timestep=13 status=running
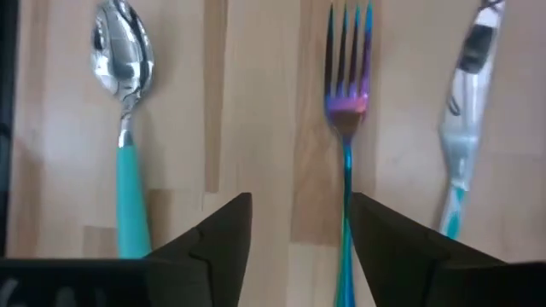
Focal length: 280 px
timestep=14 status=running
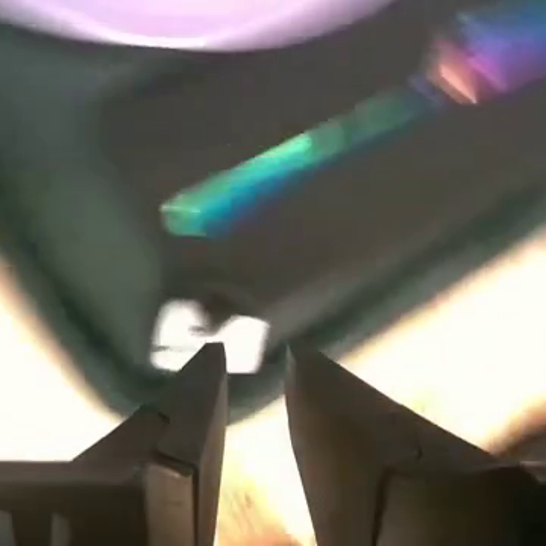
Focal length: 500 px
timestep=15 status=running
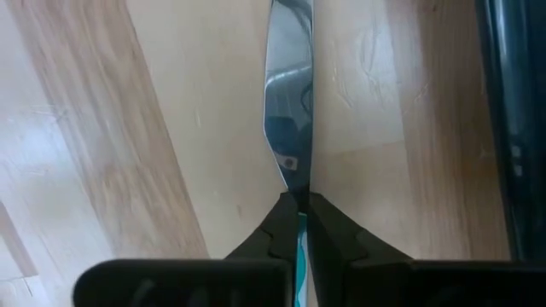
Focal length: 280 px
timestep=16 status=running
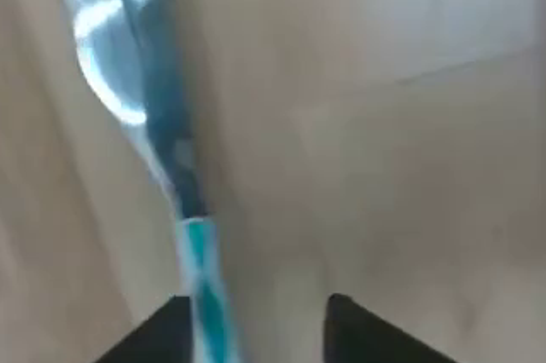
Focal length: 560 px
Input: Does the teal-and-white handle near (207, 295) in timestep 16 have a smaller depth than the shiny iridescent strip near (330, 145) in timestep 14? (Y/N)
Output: Y.
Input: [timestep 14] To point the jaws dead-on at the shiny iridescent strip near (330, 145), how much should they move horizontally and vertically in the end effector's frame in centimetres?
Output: 4.6 cm to the right, then 3.3 cm up.
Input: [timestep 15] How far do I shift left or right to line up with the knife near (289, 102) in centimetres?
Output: 0.5 cm to the left.
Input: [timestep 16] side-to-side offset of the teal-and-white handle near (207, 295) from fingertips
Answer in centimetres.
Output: 1.0 cm to the left.
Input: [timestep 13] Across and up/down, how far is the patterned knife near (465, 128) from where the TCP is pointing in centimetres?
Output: 9.3 cm to the right, then 1.7 cm up.
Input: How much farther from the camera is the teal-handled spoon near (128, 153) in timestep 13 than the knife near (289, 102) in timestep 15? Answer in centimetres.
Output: 7.2 cm.
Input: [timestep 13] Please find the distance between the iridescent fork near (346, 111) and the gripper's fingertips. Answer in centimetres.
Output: 7.1 cm.
